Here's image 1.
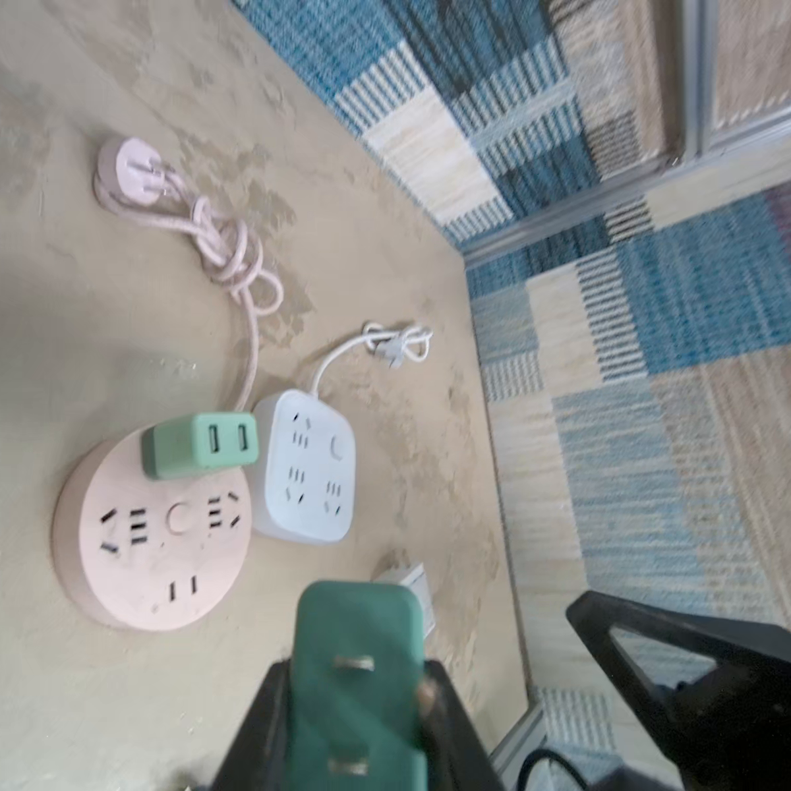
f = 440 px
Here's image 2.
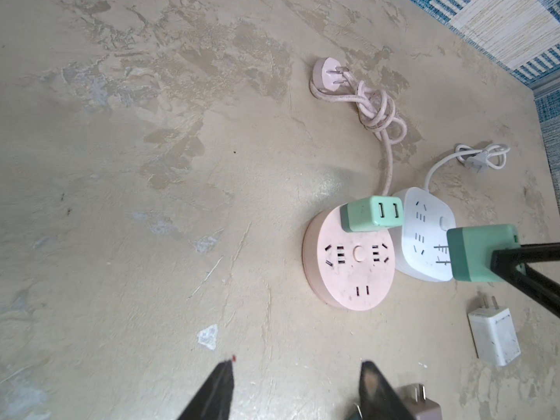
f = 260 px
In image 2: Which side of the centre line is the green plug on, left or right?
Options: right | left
right
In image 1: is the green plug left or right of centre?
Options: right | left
left
